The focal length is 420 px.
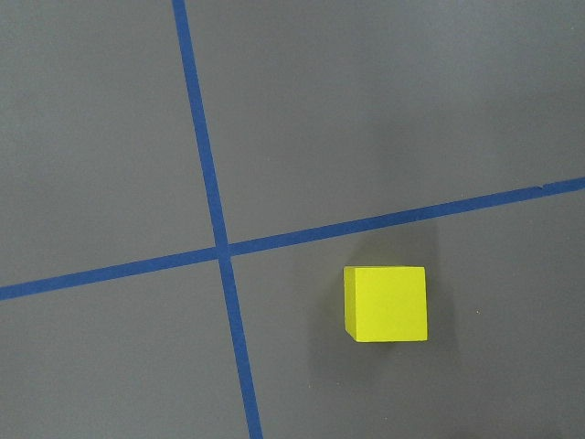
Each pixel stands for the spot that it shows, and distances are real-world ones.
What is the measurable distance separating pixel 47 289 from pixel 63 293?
0.013 m

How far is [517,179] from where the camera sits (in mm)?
352

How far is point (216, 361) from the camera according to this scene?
0.333 m

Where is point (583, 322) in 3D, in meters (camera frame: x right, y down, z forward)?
(0.240, 0.083, 0.348)

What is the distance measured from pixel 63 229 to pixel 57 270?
3.2 cm

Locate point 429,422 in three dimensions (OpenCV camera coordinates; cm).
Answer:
(10.9, 16.1, 33.8)

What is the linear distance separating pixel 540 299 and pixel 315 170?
0.213 m

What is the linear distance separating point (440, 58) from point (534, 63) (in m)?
0.081

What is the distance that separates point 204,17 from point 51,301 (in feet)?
0.842

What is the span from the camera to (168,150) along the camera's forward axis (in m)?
0.339

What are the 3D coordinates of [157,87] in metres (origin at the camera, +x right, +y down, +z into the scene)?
(-0.109, -0.108, 0.342)

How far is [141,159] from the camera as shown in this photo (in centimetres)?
33.8

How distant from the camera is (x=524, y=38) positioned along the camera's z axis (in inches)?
14.10

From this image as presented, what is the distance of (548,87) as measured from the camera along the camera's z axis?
357 millimetres

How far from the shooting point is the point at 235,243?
33.8 cm

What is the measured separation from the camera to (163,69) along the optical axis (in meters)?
0.342

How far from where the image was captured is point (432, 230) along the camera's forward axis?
34.6cm

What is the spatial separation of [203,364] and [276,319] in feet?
0.219
